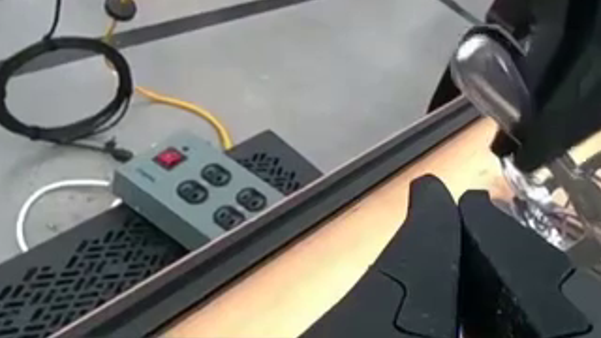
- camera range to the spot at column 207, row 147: 719 millimeters
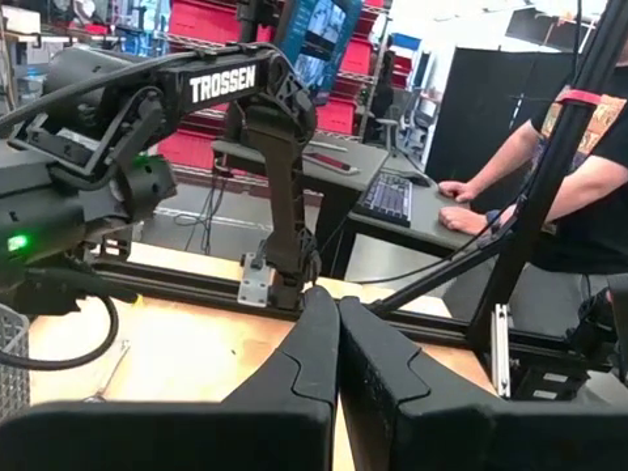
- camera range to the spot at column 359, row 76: 2328 millimeters
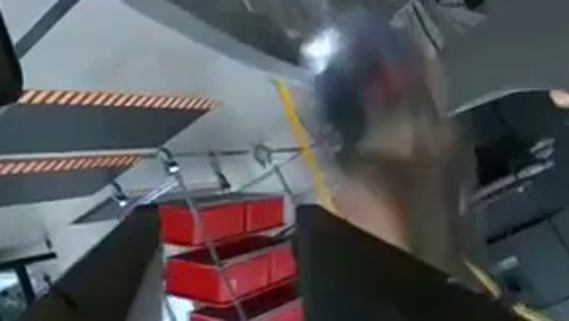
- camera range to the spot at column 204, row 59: 2561 millimeters
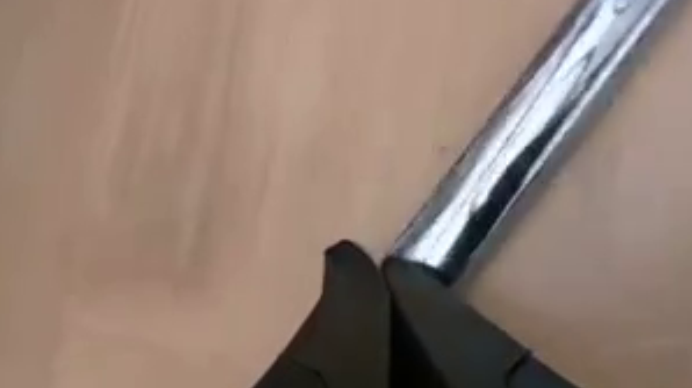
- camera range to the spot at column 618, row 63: 98 millimeters
